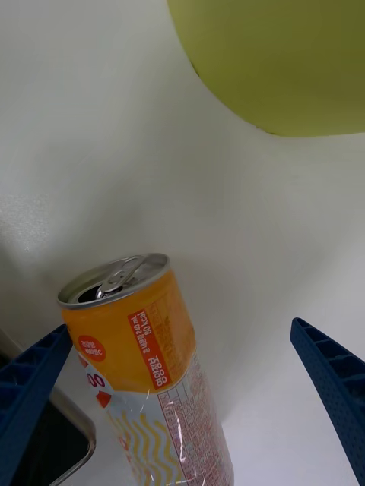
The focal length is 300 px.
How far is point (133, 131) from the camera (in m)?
0.152
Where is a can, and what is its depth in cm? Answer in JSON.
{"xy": [133, 335], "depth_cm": 11.5}
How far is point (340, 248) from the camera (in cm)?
19.5
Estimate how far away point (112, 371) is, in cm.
12.1
